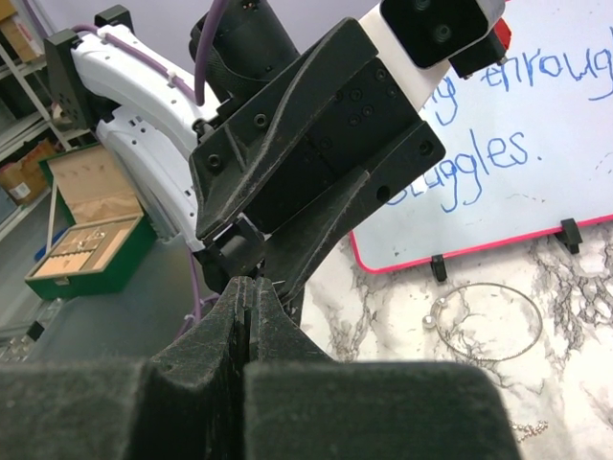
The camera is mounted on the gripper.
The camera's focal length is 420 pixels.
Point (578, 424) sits 14.7 in from the camera.
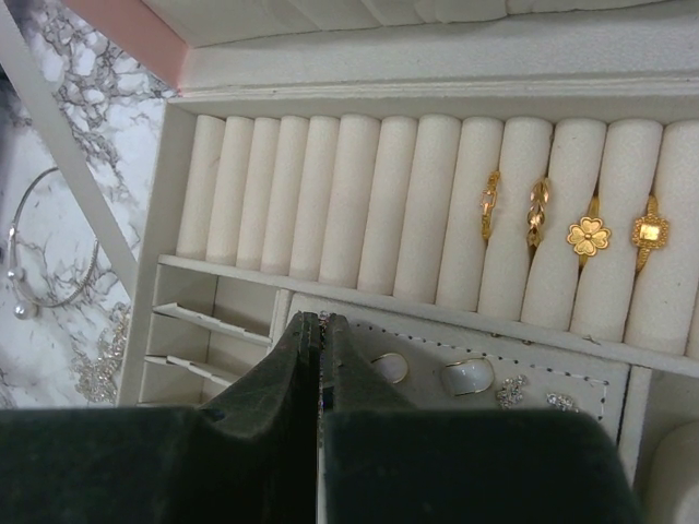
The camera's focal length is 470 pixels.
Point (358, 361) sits 4.0 in from the camera.
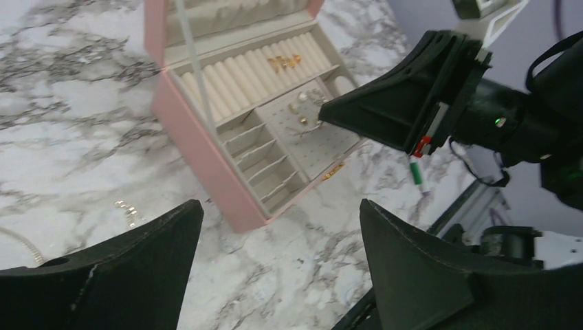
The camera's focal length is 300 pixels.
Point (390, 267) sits 4.1 in from the camera.
